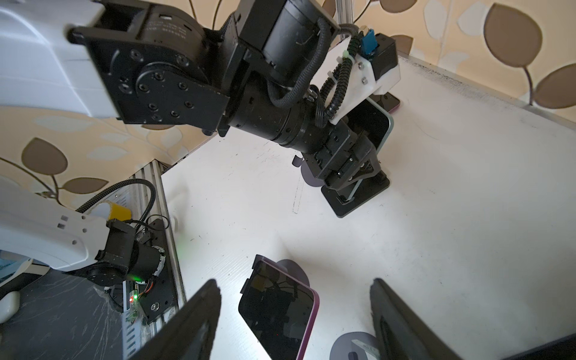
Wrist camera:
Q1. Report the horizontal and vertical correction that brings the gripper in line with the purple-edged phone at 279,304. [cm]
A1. Left: 1.7cm, down: 14.0cm

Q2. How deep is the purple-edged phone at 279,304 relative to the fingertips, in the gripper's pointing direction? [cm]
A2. Approx. 8.4cm

